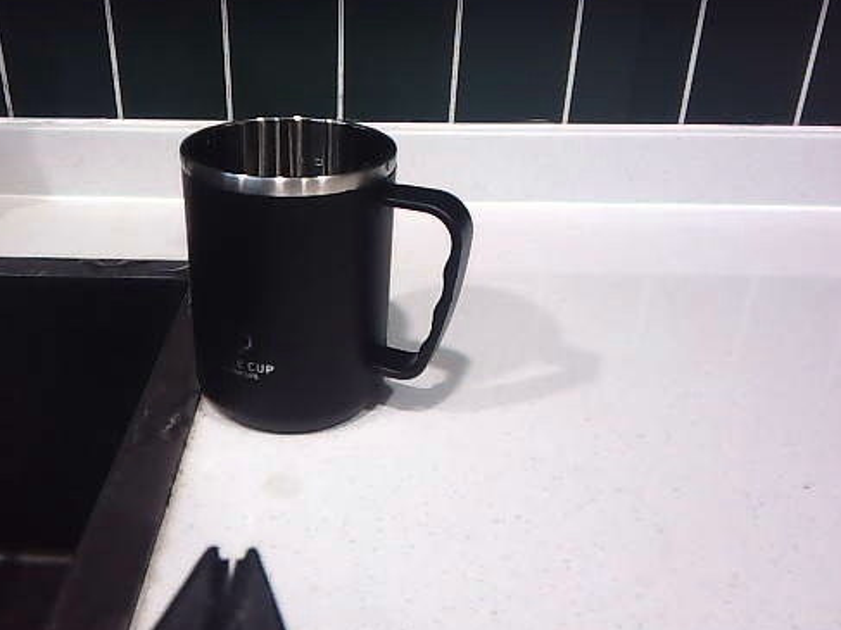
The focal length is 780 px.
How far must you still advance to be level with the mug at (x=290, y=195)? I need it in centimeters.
Still 19 centimeters.
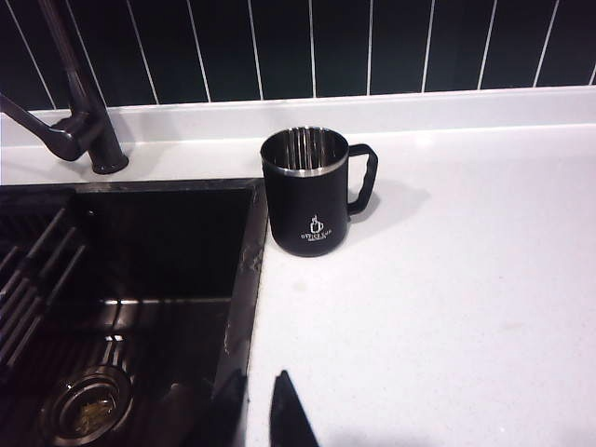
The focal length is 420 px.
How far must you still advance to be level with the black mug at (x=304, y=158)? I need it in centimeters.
Still 35 centimeters.
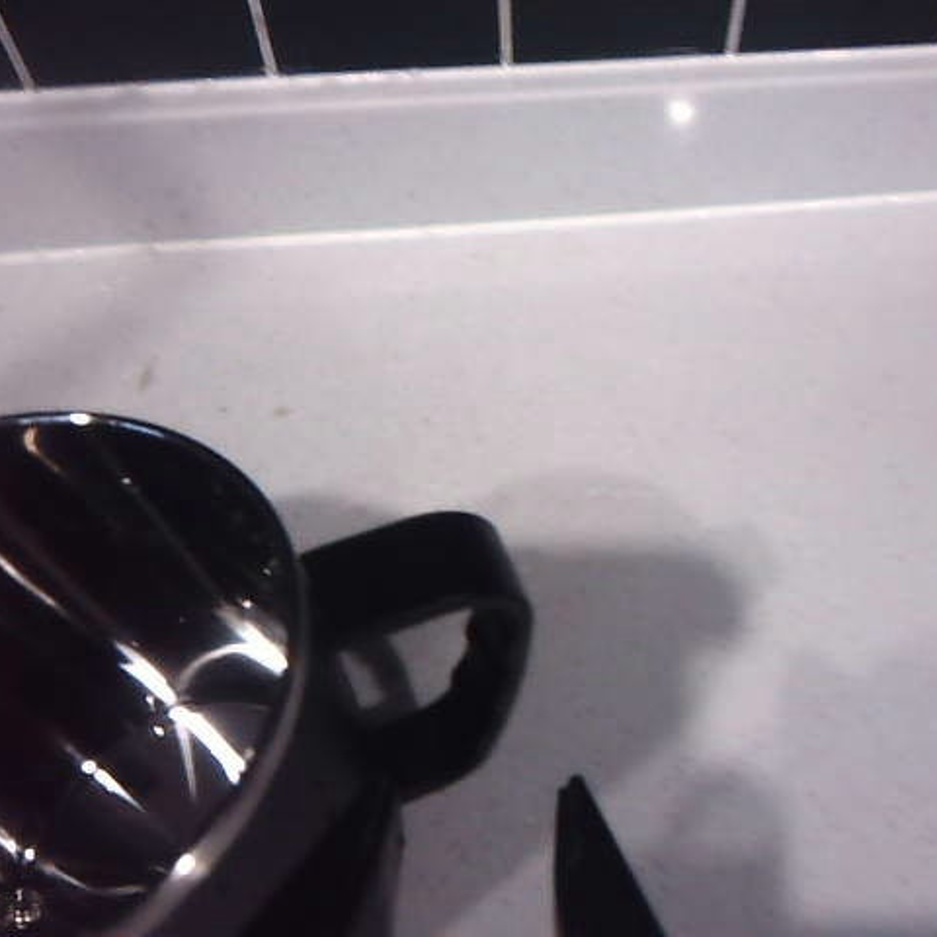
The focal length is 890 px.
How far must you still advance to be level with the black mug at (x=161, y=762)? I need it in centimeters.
Still 6 centimeters.
